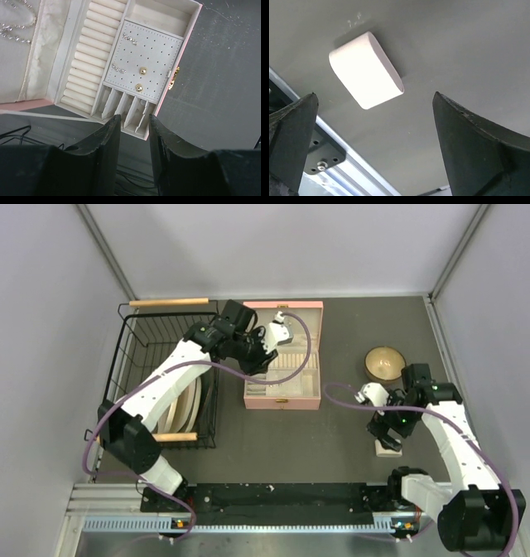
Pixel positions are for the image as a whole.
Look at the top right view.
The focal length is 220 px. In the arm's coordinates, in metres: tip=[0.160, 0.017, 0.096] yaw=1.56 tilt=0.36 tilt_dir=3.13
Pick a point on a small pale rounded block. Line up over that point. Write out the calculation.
Small pale rounded block: pixel (366, 70)
Spot straight below the gripper: (375, 59)
Error right in the picture ≈ -0.009 m
Error up in the picture ≈ -0.011 m
Picture right, in the arm's axes = (cos(yaw), sin(yaw)) = (cos(1.56), sin(1.56)) = (0.011, 1.000)
Picture up, in the arm's axes = (-sin(yaw), cos(yaw)) = (-1.000, 0.011)
Move = error right × picture right + error up × picture up = -0.009 × (0.011, 1.000) + (-0.011) × (-1.000, 0.011) = (0.011, -0.009) m
Goal = tip + move = (0.160, 0.017) + (0.011, -0.009) = (0.171, 0.008) m
Distance to move = √(0.011² + (-0.009)²) = 0.014 m
Already lined up (within 0.02 m)? 0.014 < 0.02, so yes
